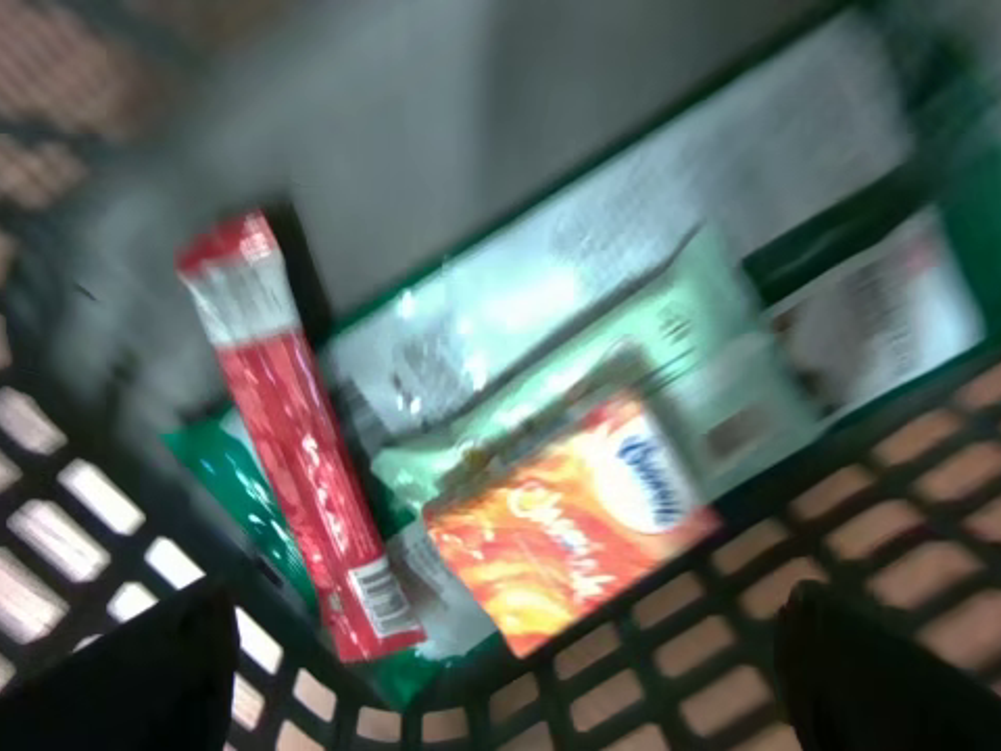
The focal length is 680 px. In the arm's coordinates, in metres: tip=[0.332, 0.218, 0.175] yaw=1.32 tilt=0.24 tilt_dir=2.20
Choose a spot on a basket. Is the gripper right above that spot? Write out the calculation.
Basket: at (977, 510)
Spot straight below the gripper: (445, 366)
Error right in the image ≈ 0.166 m
Error up in the image ≈ -0.040 m
Image right, in the arm's axes = (cos(yaw), sin(yaw)) = (cos(1.32), sin(1.32)) = (0.248, 0.969)
Image up, in the arm's axes = (-sin(yaw), cos(yaw)) = (-0.969, 0.248)
Move = error right × image right + error up × image up = 0.166 × (0.248, 0.969) + (-0.040) × (-0.969, 0.248) = (0.080, 0.151) m
Goal = tip + move = (0.332, 0.218) + (0.080, 0.151) = (0.412, 0.369) m
Distance to move = √(0.080² + 0.151²) = 0.171 m
Lined up (within 0.02 m)? 0.171 ≥ 0.02, so no
